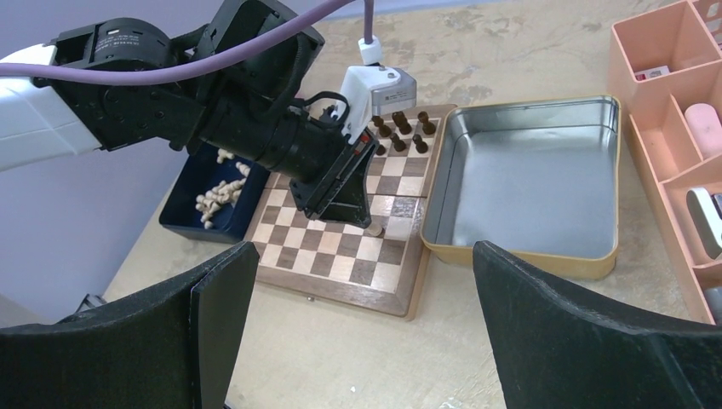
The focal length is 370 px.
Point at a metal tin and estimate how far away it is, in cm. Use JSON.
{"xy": [522, 195], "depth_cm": 42.0}
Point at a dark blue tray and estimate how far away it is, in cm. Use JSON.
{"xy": [203, 174], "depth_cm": 70.7}
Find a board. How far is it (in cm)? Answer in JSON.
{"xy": [357, 268], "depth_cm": 45.0}
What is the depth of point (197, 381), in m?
0.10
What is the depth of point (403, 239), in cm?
43.8
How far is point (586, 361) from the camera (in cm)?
7.3
